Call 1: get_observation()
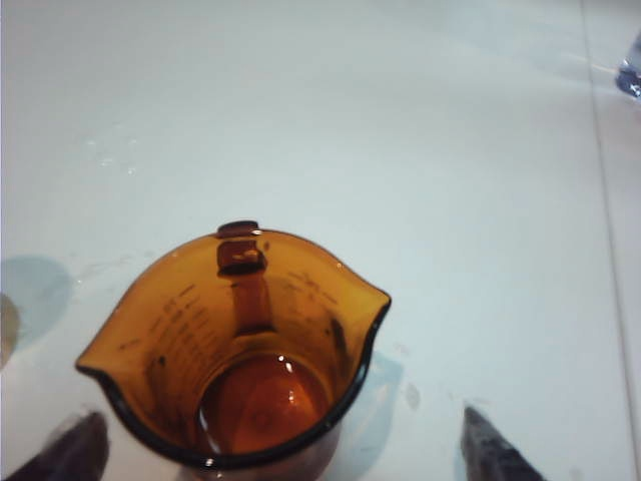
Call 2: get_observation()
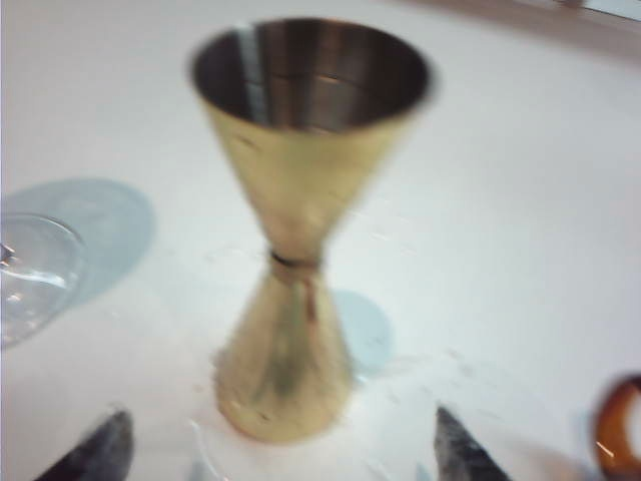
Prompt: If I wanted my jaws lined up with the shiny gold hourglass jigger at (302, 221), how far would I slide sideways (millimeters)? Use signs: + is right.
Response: 4

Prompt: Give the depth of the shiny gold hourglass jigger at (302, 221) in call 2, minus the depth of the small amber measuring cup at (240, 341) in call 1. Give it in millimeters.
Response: -62

